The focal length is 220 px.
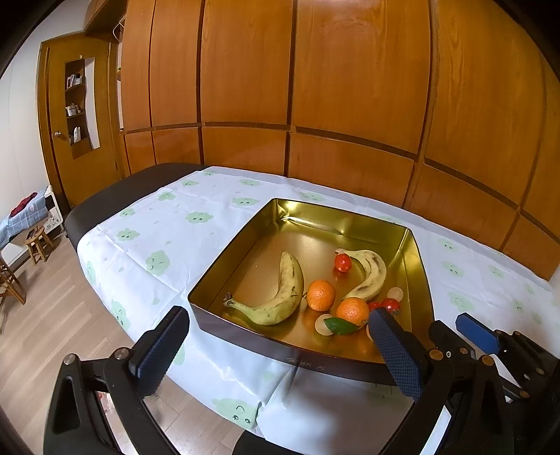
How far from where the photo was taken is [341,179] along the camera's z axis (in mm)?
588

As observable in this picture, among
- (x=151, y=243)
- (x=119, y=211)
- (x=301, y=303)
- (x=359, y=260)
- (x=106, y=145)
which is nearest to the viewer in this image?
(x=301, y=303)

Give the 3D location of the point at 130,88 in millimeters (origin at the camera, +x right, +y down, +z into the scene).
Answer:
(-834, -879, 743)

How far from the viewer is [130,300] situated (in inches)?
10.36

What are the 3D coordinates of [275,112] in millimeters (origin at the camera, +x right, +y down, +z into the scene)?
(-7, -396, 562)

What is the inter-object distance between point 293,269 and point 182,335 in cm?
19.9

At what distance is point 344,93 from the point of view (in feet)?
1.458

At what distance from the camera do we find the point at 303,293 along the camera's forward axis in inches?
11.43

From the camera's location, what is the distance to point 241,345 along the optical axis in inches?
8.47

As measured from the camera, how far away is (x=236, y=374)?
0.640 feet

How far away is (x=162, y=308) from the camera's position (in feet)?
0.834

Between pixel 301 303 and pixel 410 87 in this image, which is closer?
pixel 301 303

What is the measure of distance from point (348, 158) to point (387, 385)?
545 mm

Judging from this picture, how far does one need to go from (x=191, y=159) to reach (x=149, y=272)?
0.678 m

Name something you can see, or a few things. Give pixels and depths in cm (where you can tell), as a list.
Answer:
- door (70, 116)
- gold metal tray (298, 355): 18.1 cm

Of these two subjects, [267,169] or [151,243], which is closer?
[151,243]

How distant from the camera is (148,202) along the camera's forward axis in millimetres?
510

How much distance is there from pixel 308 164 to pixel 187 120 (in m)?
0.545
